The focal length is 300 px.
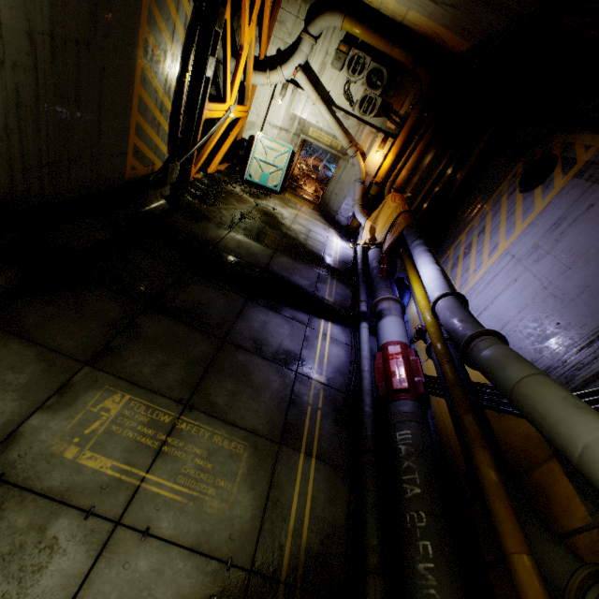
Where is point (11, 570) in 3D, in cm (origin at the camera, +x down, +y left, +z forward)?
(235, 249, 260)

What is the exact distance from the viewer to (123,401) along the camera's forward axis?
4035 millimetres

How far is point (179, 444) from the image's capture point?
3924mm

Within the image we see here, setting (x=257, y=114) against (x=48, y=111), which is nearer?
(x=48, y=111)

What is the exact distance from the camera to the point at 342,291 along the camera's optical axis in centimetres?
909

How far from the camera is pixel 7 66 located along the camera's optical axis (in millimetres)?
3670

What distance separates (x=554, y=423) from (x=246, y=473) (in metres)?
3.49

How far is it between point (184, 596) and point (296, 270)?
7.18 m

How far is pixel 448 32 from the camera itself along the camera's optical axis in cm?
906

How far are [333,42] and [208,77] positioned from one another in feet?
19.2

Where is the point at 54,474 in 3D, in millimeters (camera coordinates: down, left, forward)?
(1860, 2608, 3191)

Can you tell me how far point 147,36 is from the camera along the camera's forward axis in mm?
5574

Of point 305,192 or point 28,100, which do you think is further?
point 305,192

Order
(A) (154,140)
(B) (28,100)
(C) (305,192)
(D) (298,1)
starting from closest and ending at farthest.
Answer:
(B) (28,100)
(A) (154,140)
(D) (298,1)
(C) (305,192)

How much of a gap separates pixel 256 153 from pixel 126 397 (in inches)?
449

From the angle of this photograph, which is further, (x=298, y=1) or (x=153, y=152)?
(x=298, y=1)

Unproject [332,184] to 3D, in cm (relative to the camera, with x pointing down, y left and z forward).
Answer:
(-536, -155, 1400)

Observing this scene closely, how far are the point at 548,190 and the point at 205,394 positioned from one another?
24.3 ft

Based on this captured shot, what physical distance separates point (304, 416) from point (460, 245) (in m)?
6.23

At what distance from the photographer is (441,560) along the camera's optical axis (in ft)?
11.1

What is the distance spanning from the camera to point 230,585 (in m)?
3.09

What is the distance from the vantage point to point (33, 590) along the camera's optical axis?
2562 mm

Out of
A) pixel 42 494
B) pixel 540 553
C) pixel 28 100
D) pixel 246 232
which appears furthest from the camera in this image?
pixel 246 232
